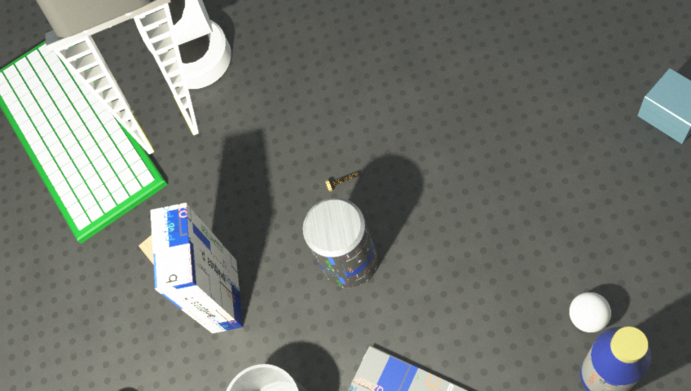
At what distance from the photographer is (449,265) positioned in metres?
0.939

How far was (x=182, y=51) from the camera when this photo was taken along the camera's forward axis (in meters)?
1.037

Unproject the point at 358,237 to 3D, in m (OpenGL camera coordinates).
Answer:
(0.014, -0.043, -0.840)

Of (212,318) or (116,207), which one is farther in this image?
(116,207)

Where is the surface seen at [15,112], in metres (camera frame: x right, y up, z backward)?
(-0.446, 0.112, -1.096)

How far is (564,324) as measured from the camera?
893 millimetres

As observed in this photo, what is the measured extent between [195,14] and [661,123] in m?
0.567

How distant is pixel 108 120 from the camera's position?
106.9 centimetres

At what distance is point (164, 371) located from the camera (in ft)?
3.088

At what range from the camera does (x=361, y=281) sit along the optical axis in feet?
3.056

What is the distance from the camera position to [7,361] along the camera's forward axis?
976mm

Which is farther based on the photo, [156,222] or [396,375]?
[396,375]

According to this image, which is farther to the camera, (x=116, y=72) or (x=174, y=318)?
(x=116, y=72)

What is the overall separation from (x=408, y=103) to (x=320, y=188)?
0.157m

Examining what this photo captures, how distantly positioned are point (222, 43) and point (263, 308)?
1.172ft

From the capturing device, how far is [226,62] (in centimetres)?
108.2

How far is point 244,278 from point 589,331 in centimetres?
39.8

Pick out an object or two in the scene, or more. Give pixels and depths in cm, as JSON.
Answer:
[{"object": "box", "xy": [195, 269], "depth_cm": 79.9}, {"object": "keyboard", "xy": [75, 142], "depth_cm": 106.5}, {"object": "bottle", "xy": [616, 360], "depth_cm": 74.1}, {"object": "can", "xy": [341, 242], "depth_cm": 83.9}]
